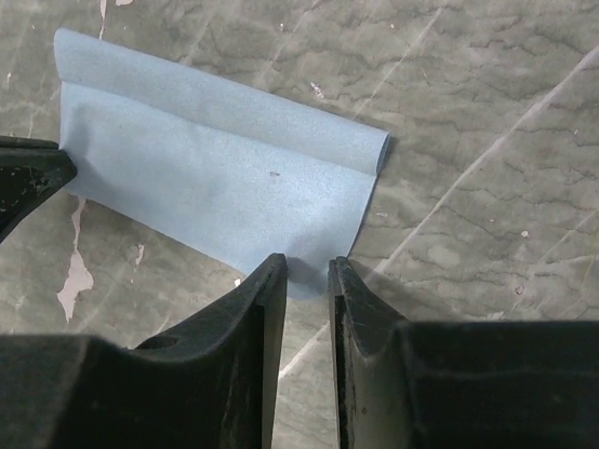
For this image, determine the depth of point 258,235. Give it in centimetres. Reply in plain English.
Roughly 16.1 cm from the viewpoint.
For this image, determine the depth of point 45,295. Give it in centimetres. Reply in plain English.
Roughly 21.7 cm from the viewpoint.
For this image, determine the depth of point 205,182. Give it in centimetres. Reply in plain English.
Roughly 16.4 cm from the viewpoint.
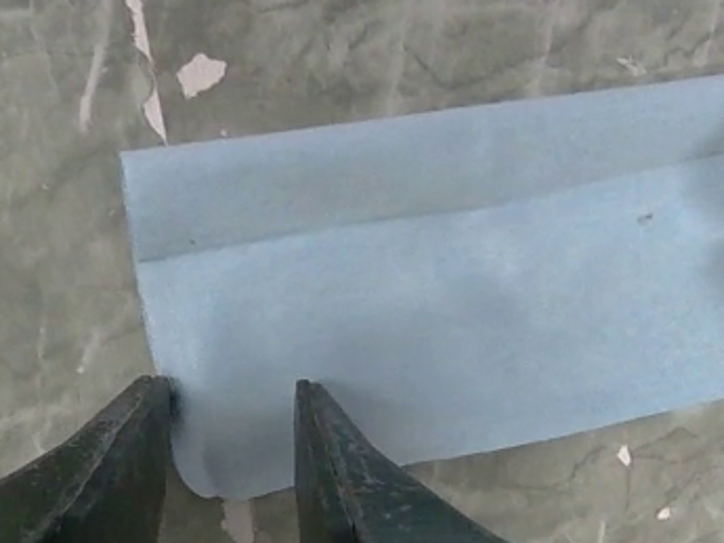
For this image, determine the depth of point 641,147. Give it in centimetres. Reply in plain English.
Roughly 17.2 cm from the viewpoint.
For this image, determine the depth of point 273,460. Give it in centimetres. Reply in plain English.
Roughly 15.7 cm from the viewpoint.
For this image, determine the depth of point 391,28. Give it in centimetres. Reply in plain English.
Roughly 15.6 cm from the viewpoint.
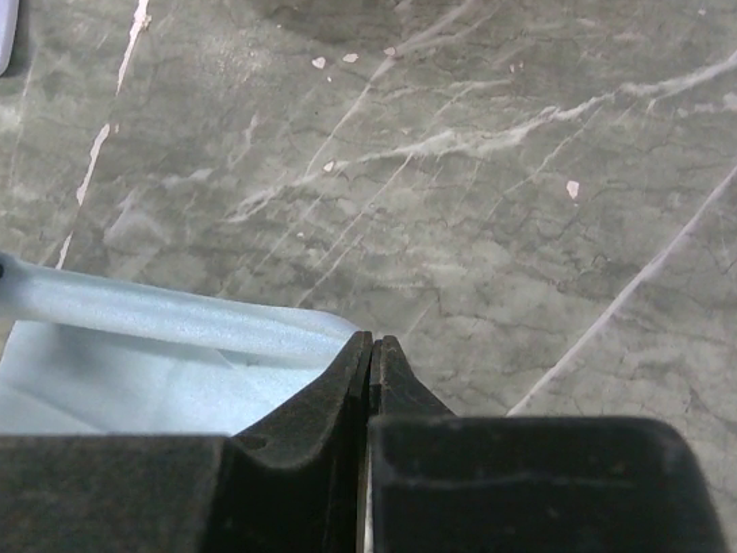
For this image, determine the depth of point 653,180. Give it in centimetres. Reply in plain English.
Roughly 15.9 cm from the viewpoint.
For this image, determine the depth of point 325,66. Give it in centimetres. Reply in plain English.
Roughly 18.0 cm from the viewpoint.
For this image, determine the depth of point 684,262. Give it in centimetres. Reply in plain English.
Roughly 15.7 cm from the viewpoint.
